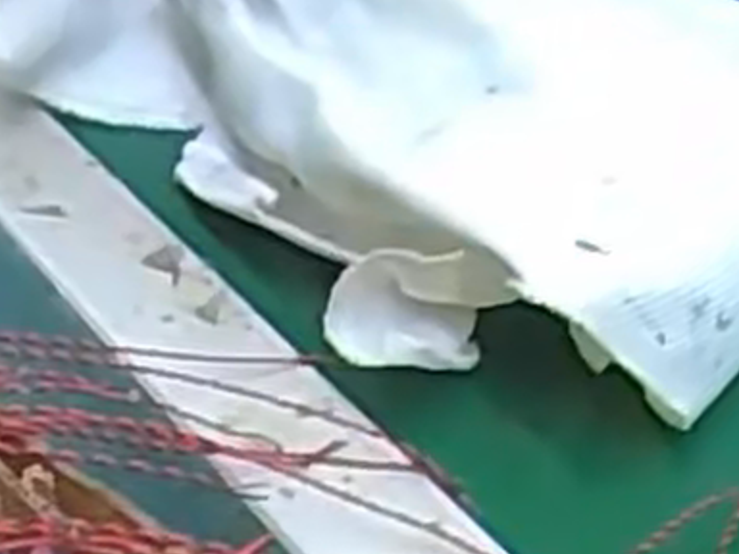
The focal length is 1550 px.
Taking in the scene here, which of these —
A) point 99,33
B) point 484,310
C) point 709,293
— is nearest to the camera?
point 709,293

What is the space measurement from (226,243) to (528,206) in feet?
0.366

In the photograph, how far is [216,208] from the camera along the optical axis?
1.532 ft

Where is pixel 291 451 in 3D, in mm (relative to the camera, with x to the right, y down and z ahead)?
(-20, 44, 391)

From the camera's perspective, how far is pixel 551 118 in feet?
1.420

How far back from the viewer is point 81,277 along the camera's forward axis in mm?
464

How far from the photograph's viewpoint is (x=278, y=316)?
0.447 metres

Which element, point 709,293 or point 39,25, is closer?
point 709,293

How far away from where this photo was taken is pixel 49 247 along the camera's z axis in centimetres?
47.8

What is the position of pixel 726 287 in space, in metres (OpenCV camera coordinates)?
(0.089, 0.003, 0.387)

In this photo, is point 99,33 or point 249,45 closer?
point 249,45

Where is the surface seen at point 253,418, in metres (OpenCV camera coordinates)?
(-0.030, 0.036, 0.394)

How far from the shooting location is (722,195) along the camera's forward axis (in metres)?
0.403

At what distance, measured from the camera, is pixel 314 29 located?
48.2 centimetres

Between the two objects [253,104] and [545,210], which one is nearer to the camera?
[545,210]

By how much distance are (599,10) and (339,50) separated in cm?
8.0

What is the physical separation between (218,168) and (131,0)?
89 mm

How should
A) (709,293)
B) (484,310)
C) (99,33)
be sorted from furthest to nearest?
(99,33) → (484,310) → (709,293)

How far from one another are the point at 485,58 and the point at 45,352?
0.158m

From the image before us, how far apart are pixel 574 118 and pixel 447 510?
0.395 feet

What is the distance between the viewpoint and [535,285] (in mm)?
365

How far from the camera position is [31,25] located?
1.689 ft

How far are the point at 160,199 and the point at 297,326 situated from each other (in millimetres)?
79
